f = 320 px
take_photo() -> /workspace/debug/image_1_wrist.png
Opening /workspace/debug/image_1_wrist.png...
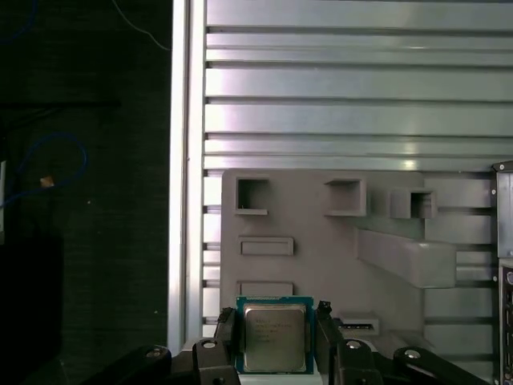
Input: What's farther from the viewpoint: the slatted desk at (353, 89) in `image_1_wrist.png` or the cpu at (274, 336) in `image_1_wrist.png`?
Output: the slatted desk
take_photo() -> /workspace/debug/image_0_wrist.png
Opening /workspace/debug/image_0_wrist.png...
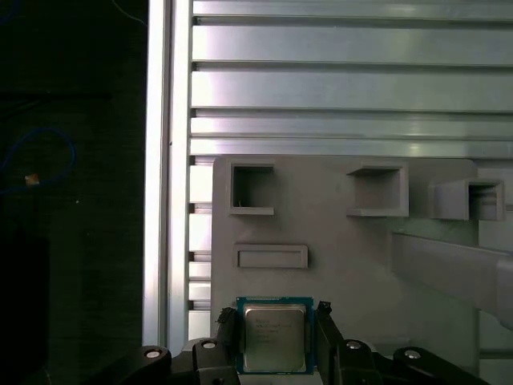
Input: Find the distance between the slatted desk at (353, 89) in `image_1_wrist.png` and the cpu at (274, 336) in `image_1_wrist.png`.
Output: 29.0 centimeters
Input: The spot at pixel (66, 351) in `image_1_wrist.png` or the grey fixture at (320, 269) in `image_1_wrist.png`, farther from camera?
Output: the spot at pixel (66, 351) in `image_1_wrist.png`
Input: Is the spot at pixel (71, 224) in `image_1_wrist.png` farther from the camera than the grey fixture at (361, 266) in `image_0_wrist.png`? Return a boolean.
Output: true
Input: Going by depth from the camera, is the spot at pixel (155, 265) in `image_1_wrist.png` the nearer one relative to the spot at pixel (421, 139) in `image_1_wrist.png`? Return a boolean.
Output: false
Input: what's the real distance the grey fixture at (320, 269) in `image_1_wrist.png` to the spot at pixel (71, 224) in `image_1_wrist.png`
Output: 114.9 centimeters
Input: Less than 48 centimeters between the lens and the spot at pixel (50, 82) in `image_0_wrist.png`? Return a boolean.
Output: false
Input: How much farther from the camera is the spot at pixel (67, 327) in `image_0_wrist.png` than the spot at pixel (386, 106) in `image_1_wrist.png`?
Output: 76.0 centimeters
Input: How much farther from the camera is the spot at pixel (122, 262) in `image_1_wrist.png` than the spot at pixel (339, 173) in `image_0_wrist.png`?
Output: 92.8 centimeters
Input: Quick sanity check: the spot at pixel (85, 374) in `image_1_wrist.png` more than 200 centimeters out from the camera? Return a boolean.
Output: false
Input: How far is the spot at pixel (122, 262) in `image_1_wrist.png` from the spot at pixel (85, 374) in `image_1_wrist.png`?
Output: 44.0 centimeters
